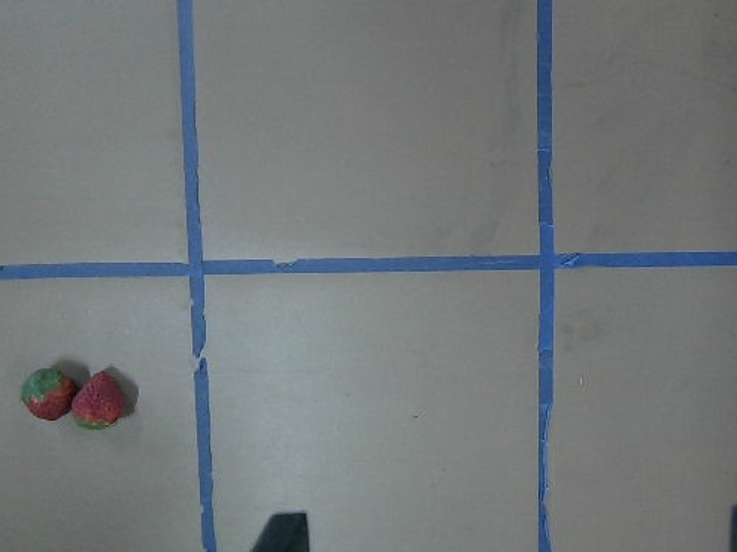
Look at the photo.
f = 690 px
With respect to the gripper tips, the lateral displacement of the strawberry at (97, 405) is 0.261 metres left.
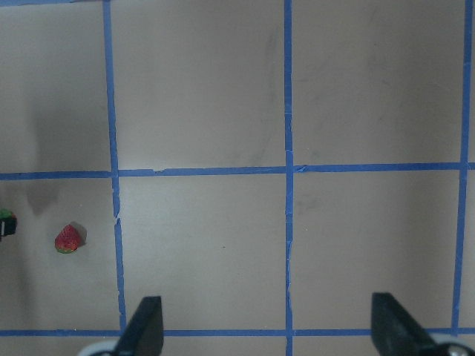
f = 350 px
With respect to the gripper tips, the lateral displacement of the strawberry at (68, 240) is 0.246 metres left.
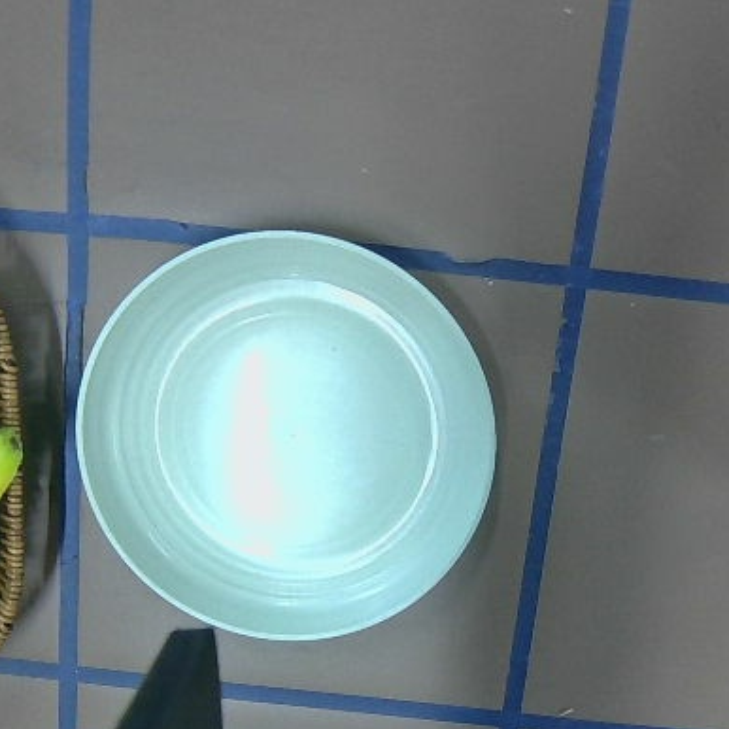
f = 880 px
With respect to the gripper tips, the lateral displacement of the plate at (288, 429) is 0.082 metres left.
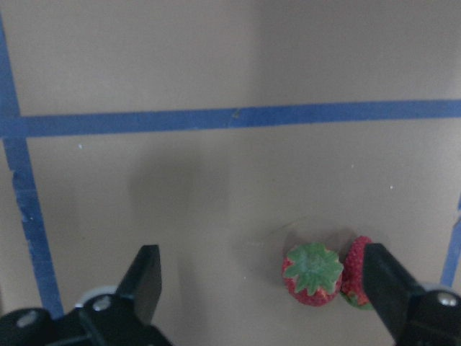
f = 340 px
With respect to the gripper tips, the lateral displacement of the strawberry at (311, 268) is 0.026 metres right.
